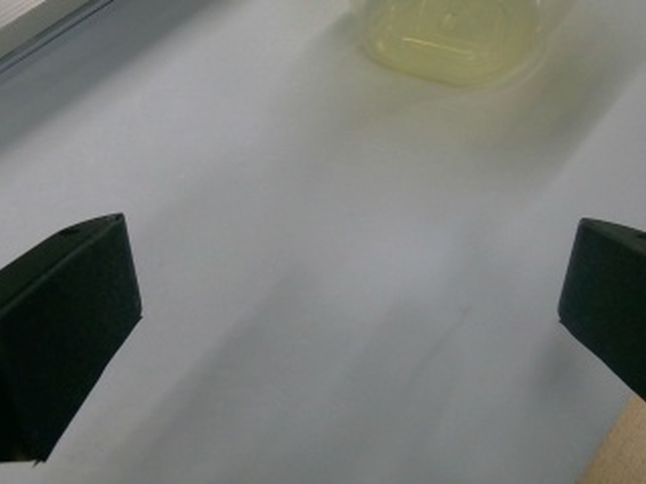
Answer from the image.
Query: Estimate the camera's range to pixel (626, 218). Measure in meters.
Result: Its depth is about 0.138 m.
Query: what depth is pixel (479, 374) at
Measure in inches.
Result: I'd say 4.7 in.
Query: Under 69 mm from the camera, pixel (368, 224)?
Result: no
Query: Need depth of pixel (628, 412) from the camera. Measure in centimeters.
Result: Maybe 11.3 cm.
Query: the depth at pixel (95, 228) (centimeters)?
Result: Around 7.9 cm.
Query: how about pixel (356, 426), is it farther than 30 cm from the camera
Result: no
